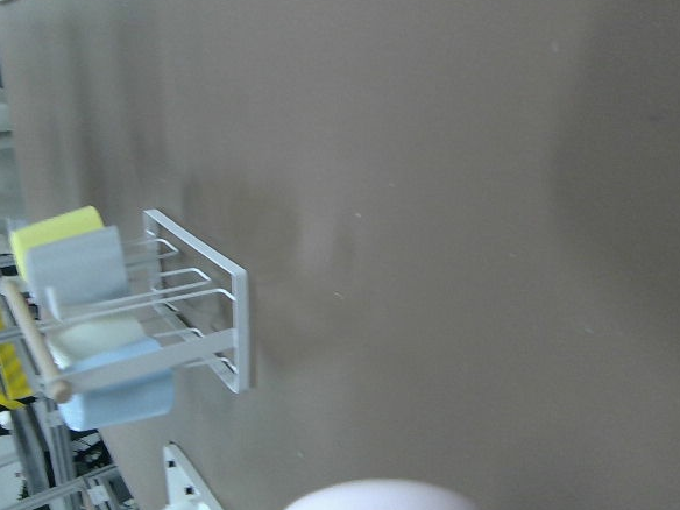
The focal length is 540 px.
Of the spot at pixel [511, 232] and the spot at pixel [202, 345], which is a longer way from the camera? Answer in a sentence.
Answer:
Of the spot at pixel [511, 232] and the spot at pixel [202, 345], the camera is farther from the spot at pixel [202, 345].
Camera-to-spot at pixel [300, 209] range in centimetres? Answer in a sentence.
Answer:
The spot at pixel [300, 209] appears at a camera distance of 40.6 centimetres.
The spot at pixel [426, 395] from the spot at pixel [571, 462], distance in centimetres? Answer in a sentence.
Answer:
Going straight from the spot at pixel [426, 395] to the spot at pixel [571, 462] covers 9.4 centimetres.
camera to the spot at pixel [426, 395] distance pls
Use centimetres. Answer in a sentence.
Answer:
From where the picture was taken, the spot at pixel [426, 395] is about 33.5 centimetres away.
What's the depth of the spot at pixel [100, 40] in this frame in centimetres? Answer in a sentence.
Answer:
Looking through the camera, the spot at pixel [100, 40] is about 70.7 centimetres away.
